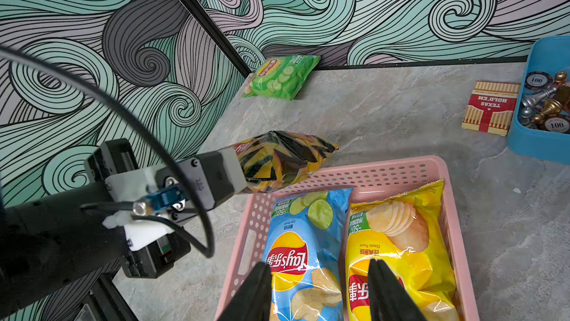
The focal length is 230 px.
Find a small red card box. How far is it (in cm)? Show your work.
Location: (491, 107)
Edges: (484, 132), (497, 81)
Apparent size = √((497 - 484)² + (132 - 81)²) = 53 px
Actual size ≈ 9.5 cm
Depth = focal length × actual size / apparent size = 230 × 9.5 / 53 = 41.2 cm
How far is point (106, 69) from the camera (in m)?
0.592
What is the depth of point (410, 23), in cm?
50.8
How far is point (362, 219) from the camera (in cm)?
34.0
